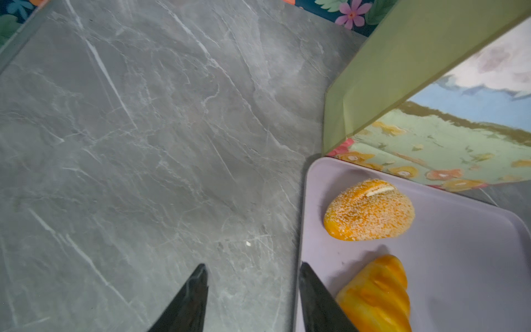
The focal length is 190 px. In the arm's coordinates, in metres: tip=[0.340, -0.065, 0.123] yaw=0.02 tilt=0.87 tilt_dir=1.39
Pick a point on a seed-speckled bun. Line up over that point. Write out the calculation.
Seed-speckled bun: pixel (369, 211)
Spot straight below the gripper: (228, 261)
Error right in the picture ≈ 0.138 m
Error up in the picture ≈ 0.044 m
Picture right, in the arm's axes = (cos(yaw), sin(yaw)) = (cos(0.02), sin(0.02)) = (1.000, 0.020)
Picture up, in the arm's axes = (-sin(yaw), cos(yaw)) = (-0.020, 1.000)
Move = error right × picture right + error up × picture up = 0.138 × (1.000, 0.020) + 0.044 × (-0.020, 1.000) = (0.137, 0.047) m
Target = tip + move = (0.340, -0.065) + (0.137, 0.047) = (0.477, -0.018) m
Distance to move = √(0.137² + 0.047²) = 0.145 m
Lined up before the move (within 0.02 m)? 0.145 ≥ 0.02, so no
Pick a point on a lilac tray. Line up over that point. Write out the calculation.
Lilac tray: pixel (460, 259)
Spot straight below the gripper: (228, 261)
Error right in the picture ≈ 0.321 m
Error up in the picture ≈ -0.003 m
Picture right, in the arm's axes = (cos(yaw), sin(yaw)) = (cos(0.02), sin(0.02)) = (1.000, 0.020)
Picture up, in the arm's axes = (-sin(yaw), cos(yaw)) = (-0.020, 1.000)
Move = error right × picture right + error up × picture up = 0.321 × (1.000, 0.020) + (-0.003) × (-0.020, 1.000) = (0.321, 0.003) m
Target = tip + move = (0.340, -0.065) + (0.321, 0.003) = (0.661, -0.062) m
Distance to move = √(0.321² + 0.003²) = 0.321 m
Lined up before the move (within 0.02 m)? 0.321 ≥ 0.02, so no
